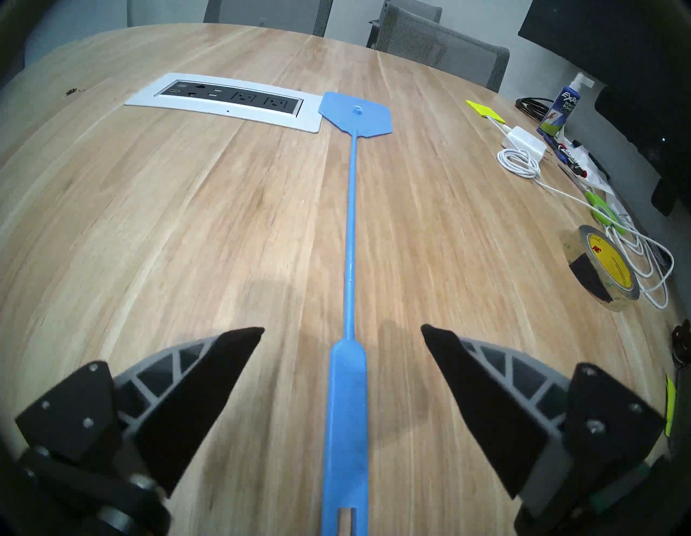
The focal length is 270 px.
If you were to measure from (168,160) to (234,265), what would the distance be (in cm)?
13.7

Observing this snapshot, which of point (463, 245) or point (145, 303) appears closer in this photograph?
point (145, 303)

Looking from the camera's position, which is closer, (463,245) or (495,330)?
(495,330)

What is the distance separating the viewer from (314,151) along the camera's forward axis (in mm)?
275

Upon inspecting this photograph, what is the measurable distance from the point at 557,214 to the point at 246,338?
1.370 ft

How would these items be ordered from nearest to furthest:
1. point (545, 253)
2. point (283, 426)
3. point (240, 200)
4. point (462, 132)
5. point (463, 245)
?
point (283, 426), point (240, 200), point (463, 245), point (545, 253), point (462, 132)

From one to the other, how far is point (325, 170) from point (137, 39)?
26.24 inches

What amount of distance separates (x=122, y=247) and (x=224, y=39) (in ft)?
1.969

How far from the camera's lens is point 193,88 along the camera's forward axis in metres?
0.313

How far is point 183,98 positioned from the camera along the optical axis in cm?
29.1

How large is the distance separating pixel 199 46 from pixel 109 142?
39.3 cm

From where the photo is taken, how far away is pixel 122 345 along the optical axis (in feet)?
0.410

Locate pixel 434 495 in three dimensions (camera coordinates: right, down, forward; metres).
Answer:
(0.048, 0.121, 0.115)

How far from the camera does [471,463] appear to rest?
0.127m

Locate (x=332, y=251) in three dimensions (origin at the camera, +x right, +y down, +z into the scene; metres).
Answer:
(-0.007, -0.008, 0.197)

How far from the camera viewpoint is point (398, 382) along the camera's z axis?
5.86 inches

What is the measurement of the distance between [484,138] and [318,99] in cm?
29.0

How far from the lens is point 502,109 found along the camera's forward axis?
62.1 centimetres

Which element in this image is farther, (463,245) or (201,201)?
(463,245)

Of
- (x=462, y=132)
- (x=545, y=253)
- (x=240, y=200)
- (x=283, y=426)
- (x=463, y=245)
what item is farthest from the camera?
(x=462, y=132)

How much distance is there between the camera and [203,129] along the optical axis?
259mm

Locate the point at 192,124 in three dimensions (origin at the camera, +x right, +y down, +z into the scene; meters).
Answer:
(-0.162, -0.149, 0.261)

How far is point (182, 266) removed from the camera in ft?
0.531
